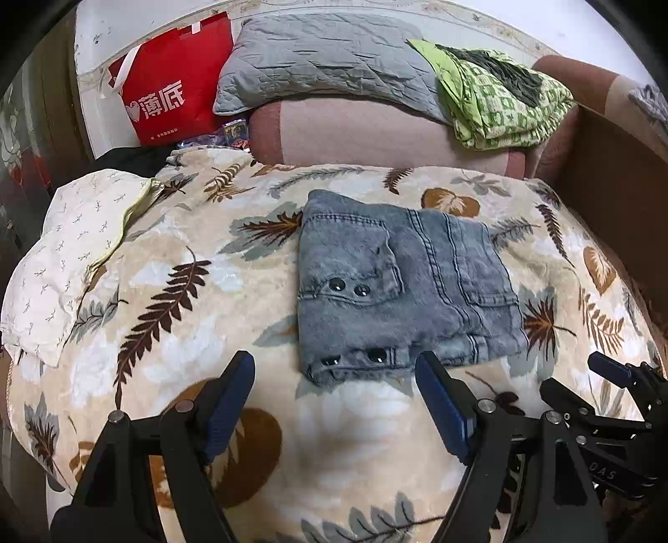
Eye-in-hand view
Find the green patterned folded cloth. Give the pixel, then the depth in mm. (501,96), 378 millimeters
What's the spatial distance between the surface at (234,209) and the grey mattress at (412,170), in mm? can't see any grey mattress
How far off is the leaf-patterned blanket at (208,301) from whoever took this picture, in mm? 263 millimeters
Tell me the distance from the viewpoint to the surface at (474,87). Give it in mm. 391 millimeters
Any red shopping bag in view? (Y/N) Y
